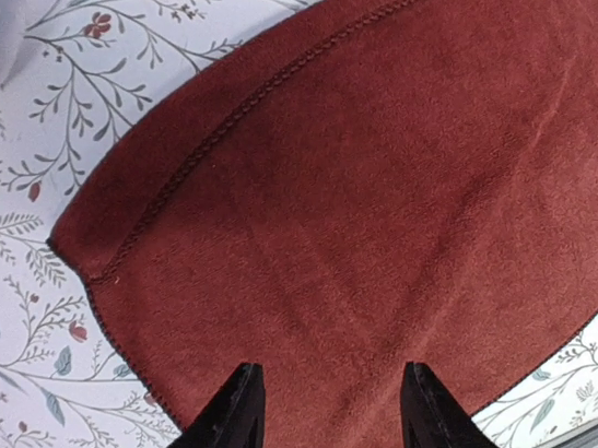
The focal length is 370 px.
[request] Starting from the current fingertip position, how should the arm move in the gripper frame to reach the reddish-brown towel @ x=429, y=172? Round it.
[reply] 5 cm to the right, 2 cm up, 11 cm forward
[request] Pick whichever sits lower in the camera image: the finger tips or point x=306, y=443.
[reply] point x=306, y=443
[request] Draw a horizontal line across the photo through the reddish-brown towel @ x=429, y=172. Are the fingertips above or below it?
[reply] below
